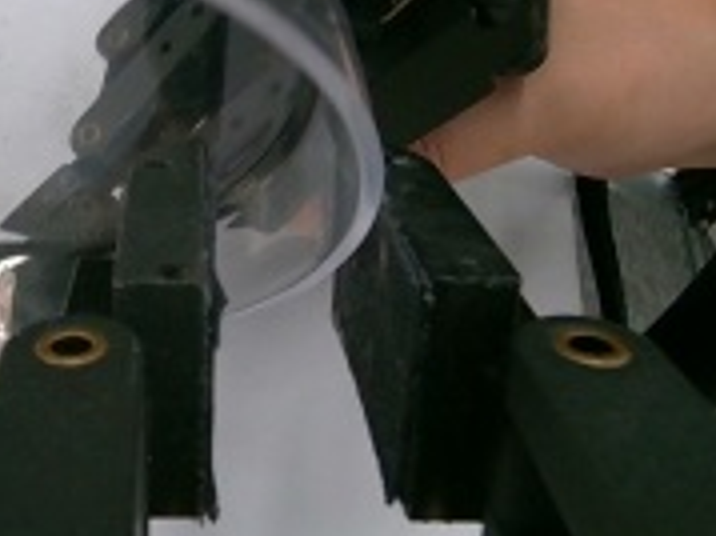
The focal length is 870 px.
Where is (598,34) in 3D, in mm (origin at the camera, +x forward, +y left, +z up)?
(190, -49, 49)

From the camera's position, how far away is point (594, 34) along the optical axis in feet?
0.621

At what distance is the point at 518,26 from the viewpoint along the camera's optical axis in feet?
0.525

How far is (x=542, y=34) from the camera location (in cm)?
16.9

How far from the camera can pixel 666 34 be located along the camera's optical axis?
0.198m

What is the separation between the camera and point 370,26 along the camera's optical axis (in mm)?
162

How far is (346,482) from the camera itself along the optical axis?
246mm

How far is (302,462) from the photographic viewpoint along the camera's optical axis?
0.243 m

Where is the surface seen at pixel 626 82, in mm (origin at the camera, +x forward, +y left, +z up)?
(196, -56, 40)

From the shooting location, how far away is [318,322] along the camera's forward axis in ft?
0.874

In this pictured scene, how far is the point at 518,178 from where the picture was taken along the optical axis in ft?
1.099
